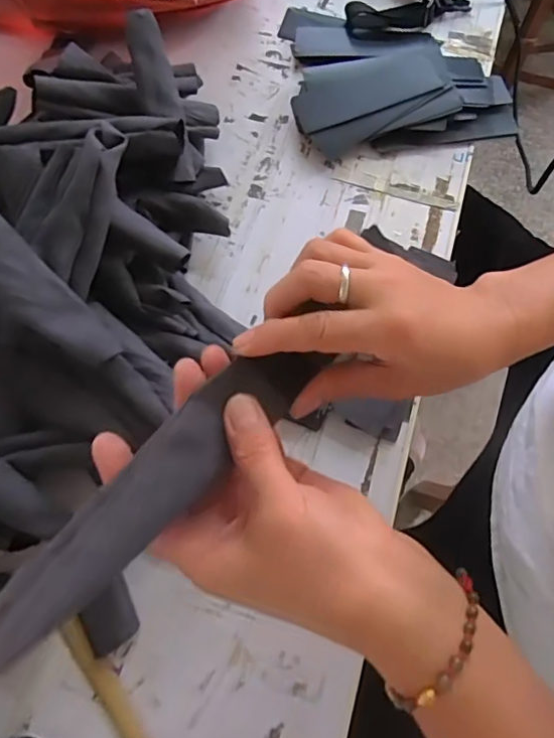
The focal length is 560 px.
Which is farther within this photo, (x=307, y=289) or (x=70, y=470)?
(x=70, y=470)

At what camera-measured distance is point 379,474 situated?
47.7cm

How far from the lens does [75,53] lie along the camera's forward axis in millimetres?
445

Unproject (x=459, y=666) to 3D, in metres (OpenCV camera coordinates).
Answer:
(0.087, 0.126, 0.300)

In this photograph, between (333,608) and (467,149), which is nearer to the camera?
(333,608)

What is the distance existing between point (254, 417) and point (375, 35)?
1.470 feet

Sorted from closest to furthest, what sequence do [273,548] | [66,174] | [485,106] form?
[273,548] → [66,174] → [485,106]

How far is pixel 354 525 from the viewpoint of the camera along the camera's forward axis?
306 mm

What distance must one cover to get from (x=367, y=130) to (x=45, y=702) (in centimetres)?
48.8

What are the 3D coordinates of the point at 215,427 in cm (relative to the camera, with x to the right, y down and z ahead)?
(-2.8, 2.2, 31.6)

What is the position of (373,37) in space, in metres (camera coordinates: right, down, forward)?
(0.099, -0.355, 0.526)

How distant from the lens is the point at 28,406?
1.490ft

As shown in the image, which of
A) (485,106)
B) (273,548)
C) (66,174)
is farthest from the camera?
(485,106)

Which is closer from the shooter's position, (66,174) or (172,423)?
(172,423)

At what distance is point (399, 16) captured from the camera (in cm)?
52.6

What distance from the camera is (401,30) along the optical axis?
532mm

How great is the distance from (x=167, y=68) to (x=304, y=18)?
0.19 metres

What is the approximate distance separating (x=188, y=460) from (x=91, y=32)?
0.48 metres

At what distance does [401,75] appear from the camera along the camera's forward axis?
0.50m

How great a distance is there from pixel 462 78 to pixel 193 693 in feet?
1.81

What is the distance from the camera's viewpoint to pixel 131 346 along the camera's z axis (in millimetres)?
447

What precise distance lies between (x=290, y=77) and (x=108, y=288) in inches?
11.21

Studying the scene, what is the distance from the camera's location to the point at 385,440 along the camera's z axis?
18.81 inches
